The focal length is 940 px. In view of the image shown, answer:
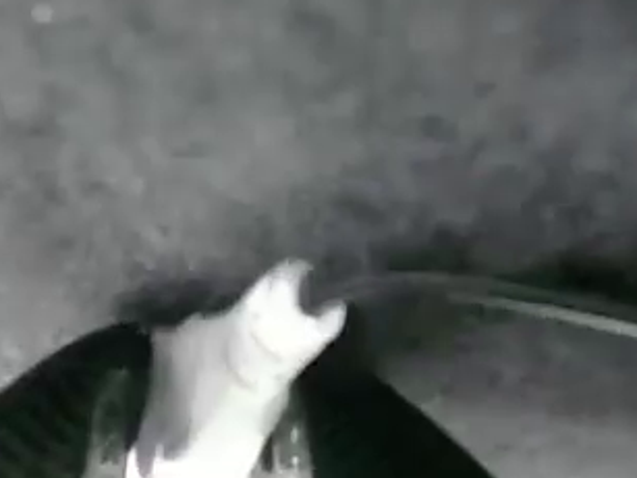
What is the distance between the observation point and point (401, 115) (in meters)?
0.051

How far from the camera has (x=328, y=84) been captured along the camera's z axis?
5.0cm

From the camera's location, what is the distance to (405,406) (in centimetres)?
10.8

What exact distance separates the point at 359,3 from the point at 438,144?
12 mm

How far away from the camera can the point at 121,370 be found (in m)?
0.110

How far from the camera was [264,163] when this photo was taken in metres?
0.061

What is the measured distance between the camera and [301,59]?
0.049 meters

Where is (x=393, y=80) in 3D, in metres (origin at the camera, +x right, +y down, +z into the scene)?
(0.004, -0.008, 0.049)

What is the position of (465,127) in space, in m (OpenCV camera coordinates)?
(0.008, -0.006, 0.051)

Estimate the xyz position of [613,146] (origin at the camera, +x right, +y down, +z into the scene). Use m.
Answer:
(0.015, -0.005, 0.049)

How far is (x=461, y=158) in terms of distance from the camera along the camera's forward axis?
0.177ft

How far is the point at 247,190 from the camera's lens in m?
0.065

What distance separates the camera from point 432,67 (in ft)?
0.153
